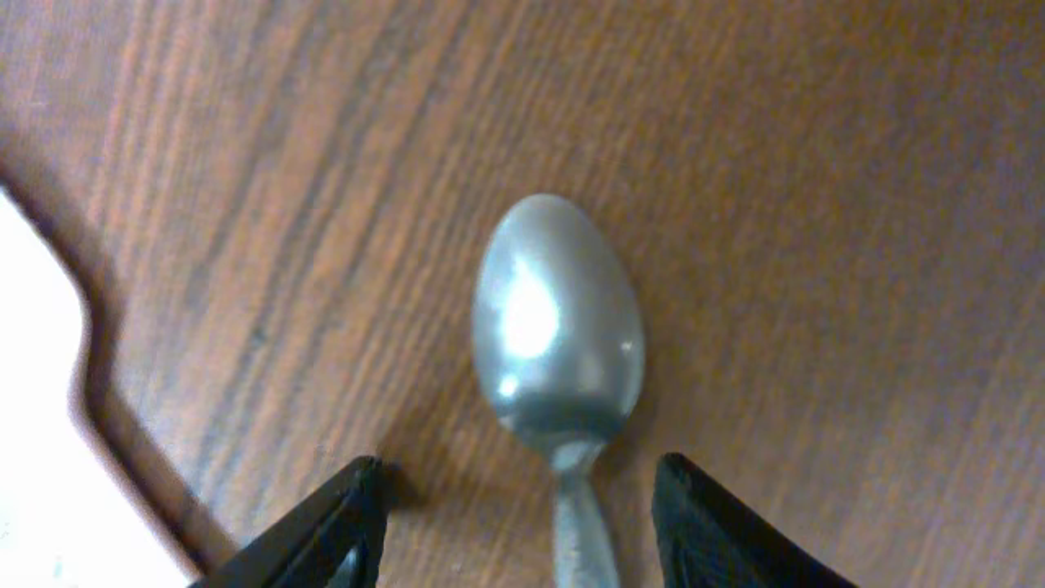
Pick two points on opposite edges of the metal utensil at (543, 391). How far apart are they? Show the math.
Real size ~ 2.9 cm
Edges: (484, 391), (639, 391)
Apparent size = 639 - 484 = 155 px
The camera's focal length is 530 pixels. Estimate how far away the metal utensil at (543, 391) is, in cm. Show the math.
Depth = focal length * real size / apparent size = 530 * 2.9 / 155 = 9.9 cm
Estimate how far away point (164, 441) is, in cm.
9.1
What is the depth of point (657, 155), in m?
0.10
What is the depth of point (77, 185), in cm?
8.4
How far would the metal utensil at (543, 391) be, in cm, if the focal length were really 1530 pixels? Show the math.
Depth = focal length * real size / apparent size = 1530 * 2.9 / 155 = 28.6 cm
